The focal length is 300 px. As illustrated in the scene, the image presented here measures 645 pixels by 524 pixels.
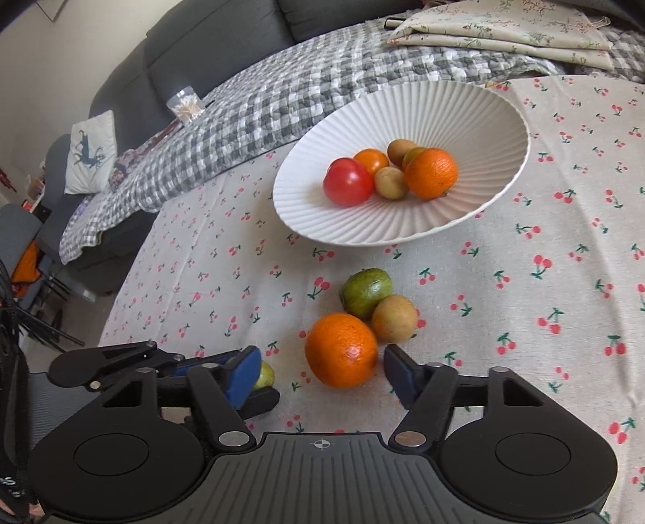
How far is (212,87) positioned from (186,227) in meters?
0.705

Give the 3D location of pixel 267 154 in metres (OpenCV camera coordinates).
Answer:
(-0.078, -0.175, 0.391)

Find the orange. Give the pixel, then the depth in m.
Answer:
(342, 350), 0.151 m

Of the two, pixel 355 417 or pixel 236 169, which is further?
pixel 236 169

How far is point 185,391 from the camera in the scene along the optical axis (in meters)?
0.080

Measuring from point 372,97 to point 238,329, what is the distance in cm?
26.7

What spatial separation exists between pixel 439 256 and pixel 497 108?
0.140 metres

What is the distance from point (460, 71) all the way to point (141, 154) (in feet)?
3.211

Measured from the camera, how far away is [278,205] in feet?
0.770

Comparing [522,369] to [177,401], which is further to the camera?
[522,369]

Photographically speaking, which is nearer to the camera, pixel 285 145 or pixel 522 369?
pixel 522 369

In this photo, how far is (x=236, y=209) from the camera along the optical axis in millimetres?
356

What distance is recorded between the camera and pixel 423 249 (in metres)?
0.200

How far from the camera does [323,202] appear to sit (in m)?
0.239

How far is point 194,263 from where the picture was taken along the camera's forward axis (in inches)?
13.33

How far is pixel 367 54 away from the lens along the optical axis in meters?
0.328

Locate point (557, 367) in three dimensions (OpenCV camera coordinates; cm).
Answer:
(12.0, 4.6, 11.6)

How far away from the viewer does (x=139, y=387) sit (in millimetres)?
74

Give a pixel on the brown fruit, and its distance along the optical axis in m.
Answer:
(394, 319), 0.159 m
